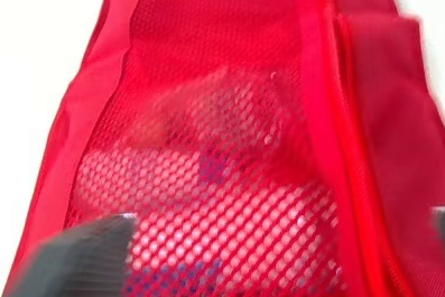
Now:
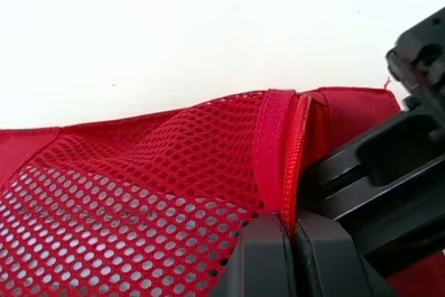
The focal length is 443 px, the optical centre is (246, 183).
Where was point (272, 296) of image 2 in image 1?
on the gripper
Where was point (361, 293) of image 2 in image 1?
on the gripper
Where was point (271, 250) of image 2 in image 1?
on the gripper
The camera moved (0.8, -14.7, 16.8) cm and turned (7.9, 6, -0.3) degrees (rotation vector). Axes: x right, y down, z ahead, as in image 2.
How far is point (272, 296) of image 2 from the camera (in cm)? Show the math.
In image 1: it moves with the camera, so can't triangulate
Depth ≈ 6.5 cm
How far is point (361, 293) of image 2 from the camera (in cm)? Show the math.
In image 1: it moves with the camera, so can't triangulate
Depth ≈ 6.5 cm
